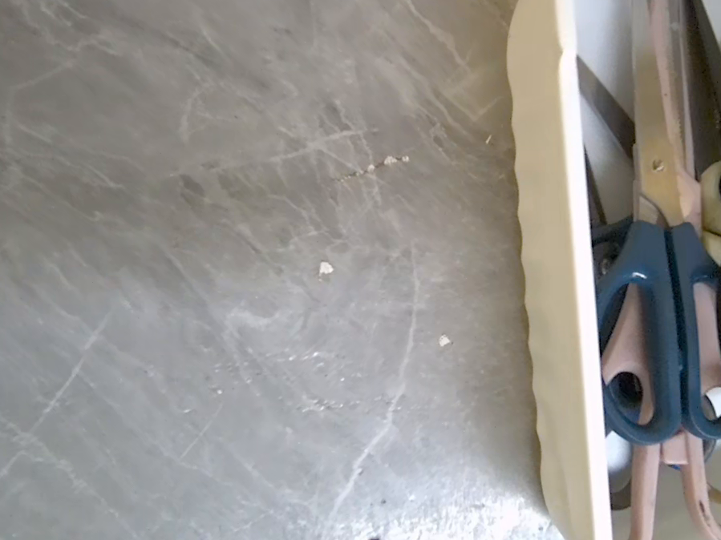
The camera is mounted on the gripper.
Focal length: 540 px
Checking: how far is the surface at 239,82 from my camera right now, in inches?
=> 7.3 in, roughly.
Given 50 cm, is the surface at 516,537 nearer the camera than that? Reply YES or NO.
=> YES
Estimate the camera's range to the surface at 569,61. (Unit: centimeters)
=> It's roughly 13.1 cm from the lens.
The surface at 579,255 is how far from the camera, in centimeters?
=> That's 13.3 cm.
